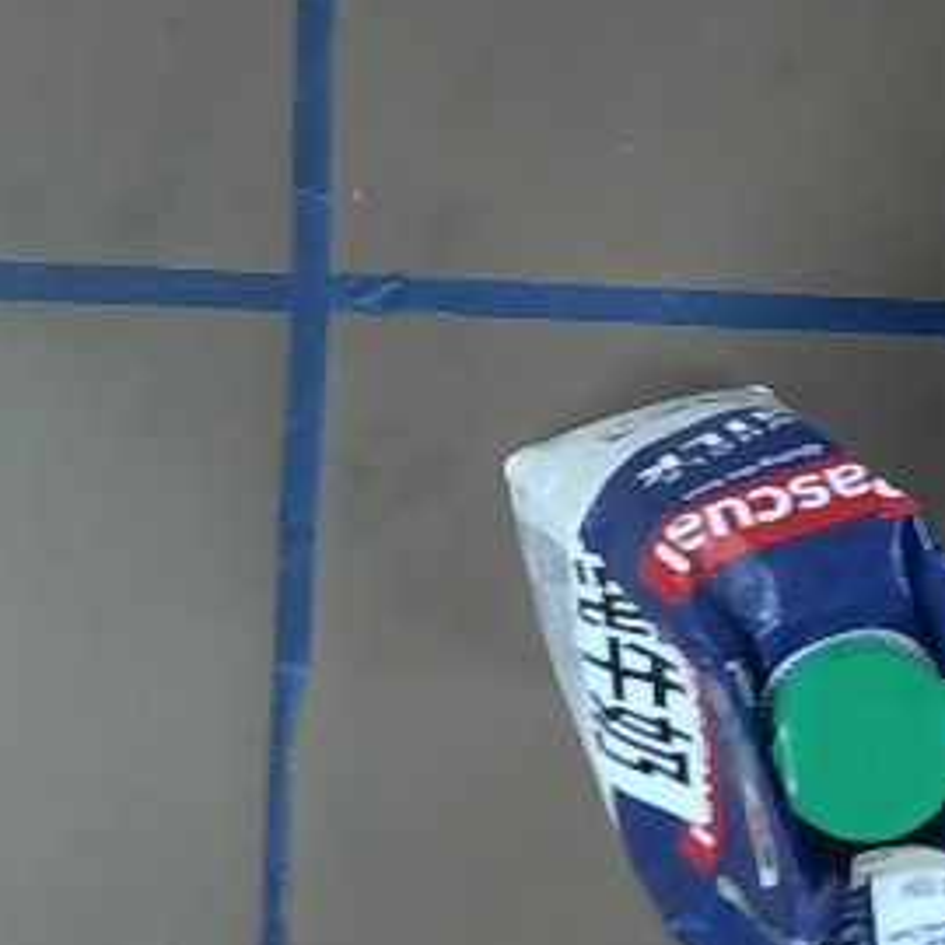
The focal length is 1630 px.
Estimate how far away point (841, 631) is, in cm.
26.7
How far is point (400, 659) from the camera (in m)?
0.439
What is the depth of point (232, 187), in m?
0.415
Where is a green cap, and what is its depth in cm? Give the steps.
Position in the image: (880, 740)
Edges: (840, 637), (920, 823)
Size in the image = √((920 − 840)² + (823 − 637)²) = 202 px
Real size ≈ 3.2 cm
Distance from the camera = focal length × real size ÷ size in the image = 1630 × 3.2 ÷ 202 = 25.8 cm
